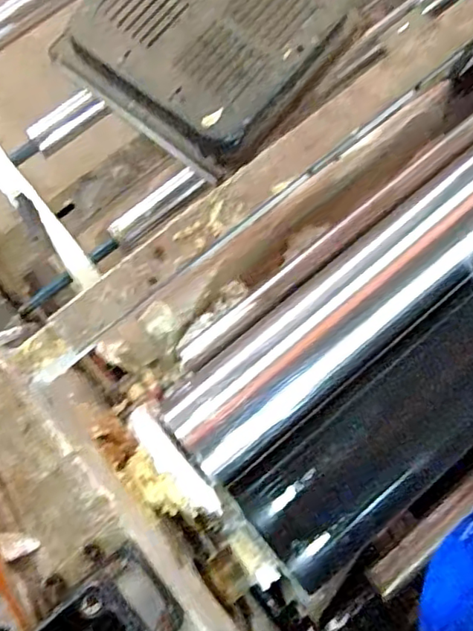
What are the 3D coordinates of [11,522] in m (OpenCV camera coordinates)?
(-0.233, 0.213, 0.572)

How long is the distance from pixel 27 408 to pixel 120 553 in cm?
18.5

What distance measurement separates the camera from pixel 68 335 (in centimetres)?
62.7

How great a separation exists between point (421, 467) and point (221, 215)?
1.492ft

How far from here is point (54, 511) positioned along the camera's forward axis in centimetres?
57.8

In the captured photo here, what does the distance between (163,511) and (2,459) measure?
0.275 m

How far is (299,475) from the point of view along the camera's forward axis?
780 millimetres

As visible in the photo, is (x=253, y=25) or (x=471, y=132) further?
(x=471, y=132)

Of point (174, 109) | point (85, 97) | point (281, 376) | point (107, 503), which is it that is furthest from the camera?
point (85, 97)

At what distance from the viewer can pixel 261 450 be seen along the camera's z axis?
0.800 m

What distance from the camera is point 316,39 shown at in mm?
671

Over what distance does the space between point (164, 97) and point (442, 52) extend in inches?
13.94

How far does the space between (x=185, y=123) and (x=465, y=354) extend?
521mm

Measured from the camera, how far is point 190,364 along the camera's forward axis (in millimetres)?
981

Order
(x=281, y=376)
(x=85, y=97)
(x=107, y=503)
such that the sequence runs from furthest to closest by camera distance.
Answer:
(x=85, y=97)
(x=281, y=376)
(x=107, y=503)

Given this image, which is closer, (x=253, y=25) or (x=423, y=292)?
(x=253, y=25)

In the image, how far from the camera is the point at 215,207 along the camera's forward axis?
0.649 metres

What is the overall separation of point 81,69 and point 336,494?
65.7cm

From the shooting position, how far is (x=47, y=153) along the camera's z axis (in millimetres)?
1067

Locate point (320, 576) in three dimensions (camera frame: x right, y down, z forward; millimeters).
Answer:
(113, 358, 766)

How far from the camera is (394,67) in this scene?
69.0cm

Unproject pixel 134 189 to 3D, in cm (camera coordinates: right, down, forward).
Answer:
(-20.4, -25.1, 110.4)

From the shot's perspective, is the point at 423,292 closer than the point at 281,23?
No
